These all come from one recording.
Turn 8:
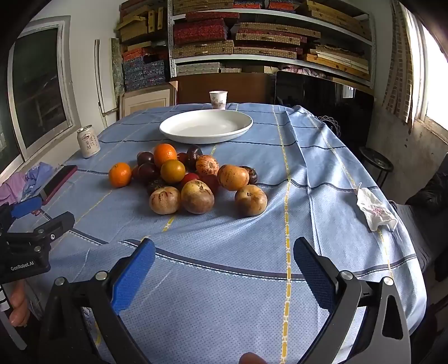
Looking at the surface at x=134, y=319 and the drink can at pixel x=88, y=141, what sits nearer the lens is the surface at x=134, y=319.
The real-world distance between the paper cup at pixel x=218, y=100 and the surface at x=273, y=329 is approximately 0.700 m.
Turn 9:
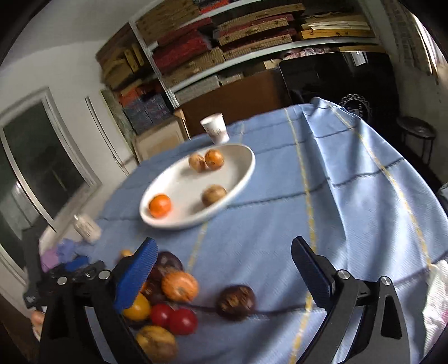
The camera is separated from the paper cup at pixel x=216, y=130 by 0.510 m.
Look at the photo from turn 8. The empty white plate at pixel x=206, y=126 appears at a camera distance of 0.502 m.
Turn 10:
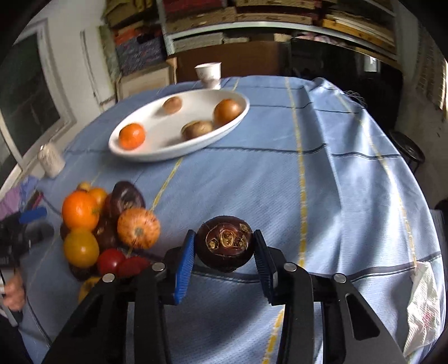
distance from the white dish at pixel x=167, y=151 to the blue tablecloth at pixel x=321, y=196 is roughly 0.177 m
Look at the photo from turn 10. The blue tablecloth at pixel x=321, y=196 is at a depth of 0.157 m.
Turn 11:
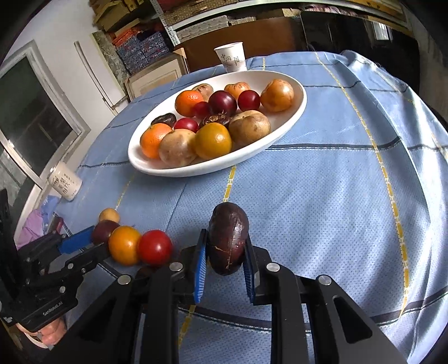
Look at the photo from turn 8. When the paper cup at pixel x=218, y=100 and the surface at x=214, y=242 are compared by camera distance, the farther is the paper cup at pixel x=218, y=100.
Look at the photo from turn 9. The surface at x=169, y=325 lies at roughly 0.134 m from the camera.
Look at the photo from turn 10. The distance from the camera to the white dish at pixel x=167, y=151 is 0.191 m.
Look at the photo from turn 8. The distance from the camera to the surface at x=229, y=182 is 0.232 m.
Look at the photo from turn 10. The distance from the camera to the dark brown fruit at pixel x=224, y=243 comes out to 0.107 m.
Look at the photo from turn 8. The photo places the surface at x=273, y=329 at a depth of 0.109 m.
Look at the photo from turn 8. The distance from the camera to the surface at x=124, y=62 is 1.220 m.
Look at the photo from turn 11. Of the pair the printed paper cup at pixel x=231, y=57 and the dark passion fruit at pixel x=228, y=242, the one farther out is the printed paper cup.
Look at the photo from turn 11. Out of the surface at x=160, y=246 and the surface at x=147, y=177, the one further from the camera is the surface at x=147, y=177.
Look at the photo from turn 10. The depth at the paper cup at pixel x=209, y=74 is 0.406 m.
